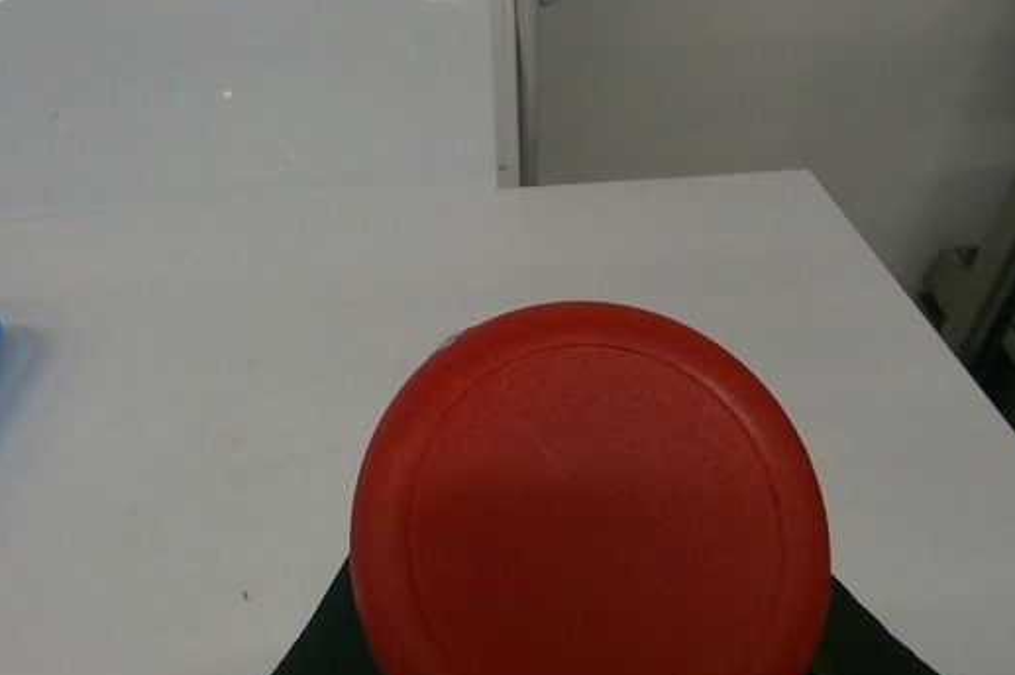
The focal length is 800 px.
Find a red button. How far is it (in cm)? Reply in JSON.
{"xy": [589, 526], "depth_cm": 6.3}
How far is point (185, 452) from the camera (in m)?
0.452
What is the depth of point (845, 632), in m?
0.068
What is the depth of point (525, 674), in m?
0.060
